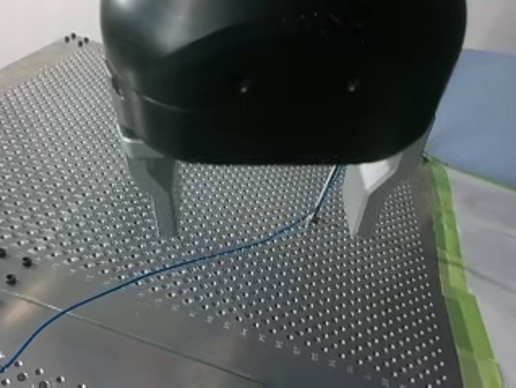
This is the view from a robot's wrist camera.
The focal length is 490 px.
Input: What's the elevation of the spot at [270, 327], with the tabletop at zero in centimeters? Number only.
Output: 0.0
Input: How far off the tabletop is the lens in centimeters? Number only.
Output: 40.3
